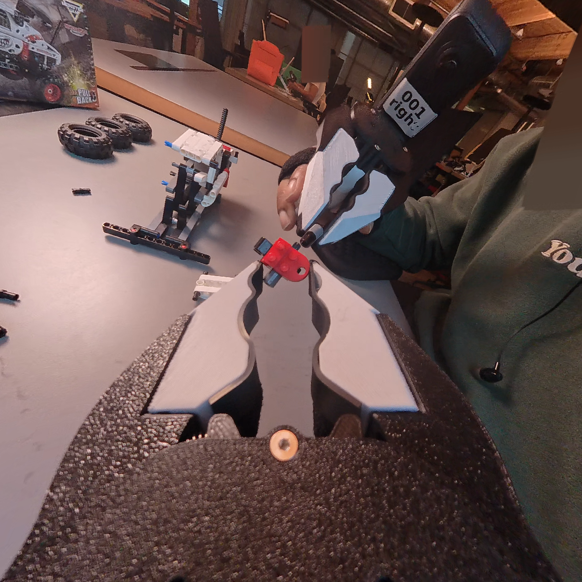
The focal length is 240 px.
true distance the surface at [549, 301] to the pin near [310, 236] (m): 0.211
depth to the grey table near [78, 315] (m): 0.178
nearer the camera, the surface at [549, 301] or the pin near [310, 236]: pin near [310, 236]
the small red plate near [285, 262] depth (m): 0.132
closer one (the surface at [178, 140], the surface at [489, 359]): surface at [489, 359]
